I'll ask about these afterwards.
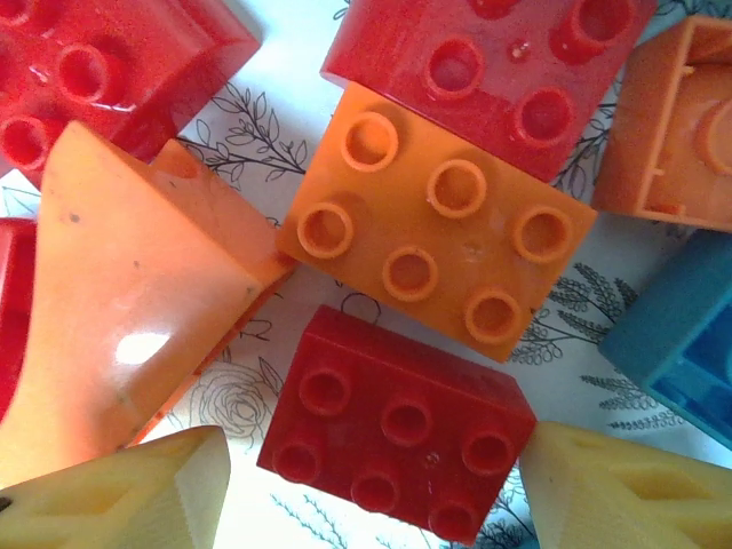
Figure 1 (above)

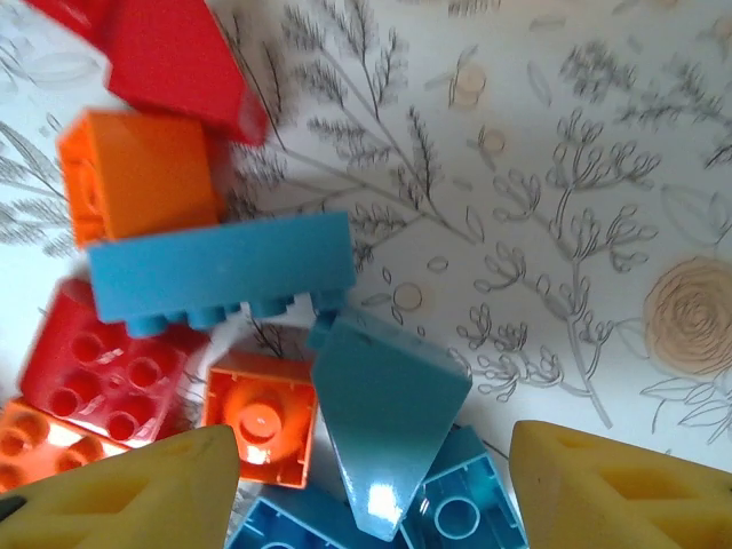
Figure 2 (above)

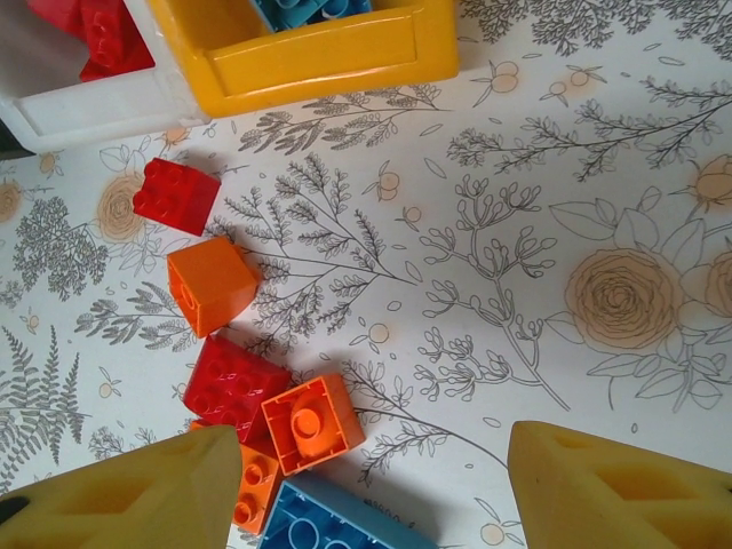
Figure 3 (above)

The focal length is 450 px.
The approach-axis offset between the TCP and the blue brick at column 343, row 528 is 5 cm.
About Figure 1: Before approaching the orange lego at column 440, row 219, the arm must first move 1 cm to the right and 5 cm up.
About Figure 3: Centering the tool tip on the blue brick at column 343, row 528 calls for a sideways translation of 1 cm to the left.
